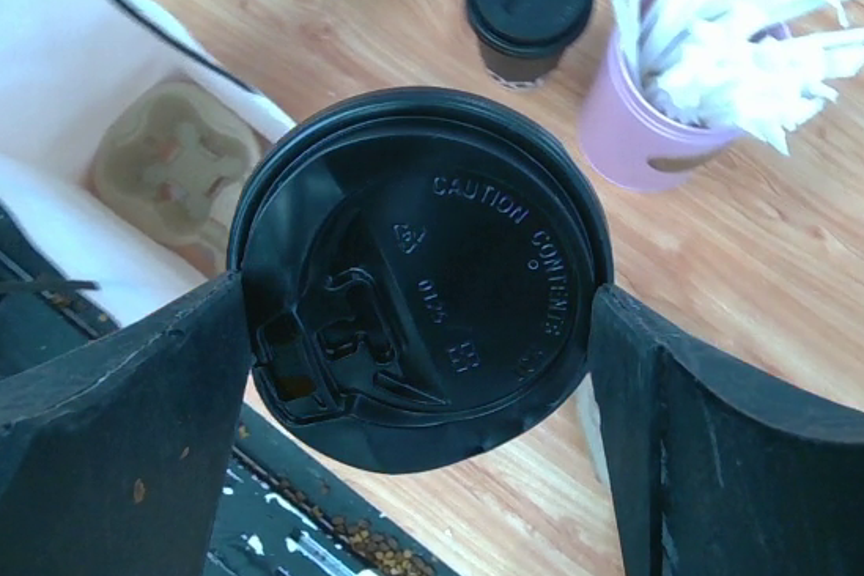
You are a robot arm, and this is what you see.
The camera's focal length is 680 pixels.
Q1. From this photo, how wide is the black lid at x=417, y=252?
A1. Roughly 7.6 centimeters

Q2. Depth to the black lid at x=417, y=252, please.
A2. Roughly 13.8 centimeters

